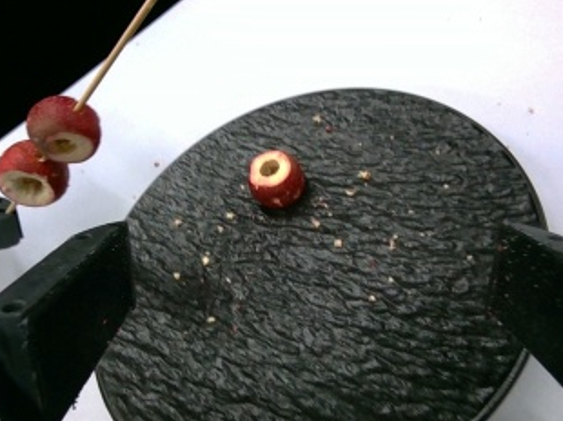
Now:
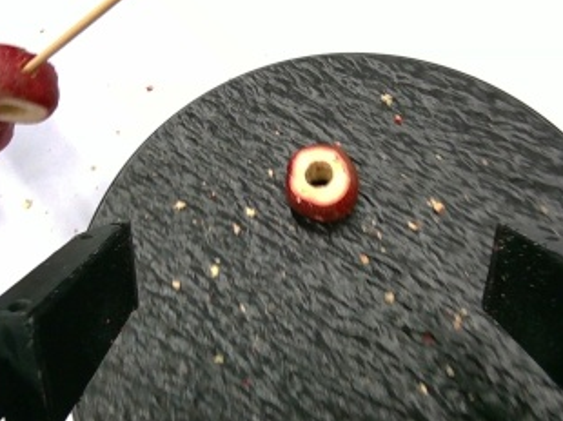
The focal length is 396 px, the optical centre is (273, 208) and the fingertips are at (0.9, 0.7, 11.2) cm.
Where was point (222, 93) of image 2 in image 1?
[203, 144]
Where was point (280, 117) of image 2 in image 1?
[245, 150]
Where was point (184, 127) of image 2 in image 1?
[178, 172]
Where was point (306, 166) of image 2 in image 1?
[259, 165]
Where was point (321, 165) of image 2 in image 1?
[270, 162]
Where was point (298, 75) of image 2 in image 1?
[254, 121]
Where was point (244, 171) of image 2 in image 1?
[223, 191]
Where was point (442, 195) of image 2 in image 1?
[367, 167]
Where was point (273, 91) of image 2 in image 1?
[238, 135]
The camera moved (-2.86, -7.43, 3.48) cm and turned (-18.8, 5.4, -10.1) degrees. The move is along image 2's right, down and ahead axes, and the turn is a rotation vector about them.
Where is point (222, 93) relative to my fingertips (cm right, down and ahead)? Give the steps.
Same point in image 1: (203, 144)
Lens distortion: small
With the camera's turn undone = (203, 144) rotated by (18.8, -5.4, 10.1) degrees = (179, -22)
Shift in y = -22 - 93 = -115 px
Pixels from centre = -22 - 208 = -230 px
Depth = (focal length * move down - pixels from centre * move ahead) / shift = (396 * (-7.43) - (-230) * 3.48) / (-115) = (-2942.28 - (-800.4)) / (-115) = -2141.88 / (-115) = 18.6 cm
Right of the camera = (x - centre x) * depth / focal length = (222 - 273) * 18.6 / 396 = -2.4 cm
Down from the camera = (y - centre y) * depth / focal length = (93 - 208) * 18.6 / 396 = -5.4 cm
From the fingertips = (right, down, depth) - fingertips = (-2.4, -5.4, 18.6) - (0.9, 0.7, 11.2) = (-3.3, -6.1, 7.4) cm
Between the fingers? no
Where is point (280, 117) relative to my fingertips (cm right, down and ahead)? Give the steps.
Same point in image 1: (245, 150)
Lens distortion: small
With the camera's turn undone = (245, 150) rotated by (18.8, -5.4, 10.1) degrees = (226, -4)
Shift in y = -4 - 117 = -121 px
Pixels from centre = -4 - 208 = -212 px
Depth = (focal length * move down - pixels from centre * move ahead) / shift = (396 * (-7.43) - (-212) * 3.48) / (-121) = (-2942.28 - (-737.76)) / (-121) = -2204.52 / (-121) = 18.2 cm
Right of the camera = (x - centre x) * depth / focal length = (280 - 273) * 18.2 / 396 = 0.3 cm
Down from the camera = (y - centre y) * depth / focal length = (117 - 208) * 18.2 / 396 = -4.2 cm
From the fingertips = (right, down, depth) - fingertips = (0.3, -4.2, 18.2) - (0.9, 0.7, 11.2) = (-0.6, -4.9, 7.0) cm
Between the fingers? no
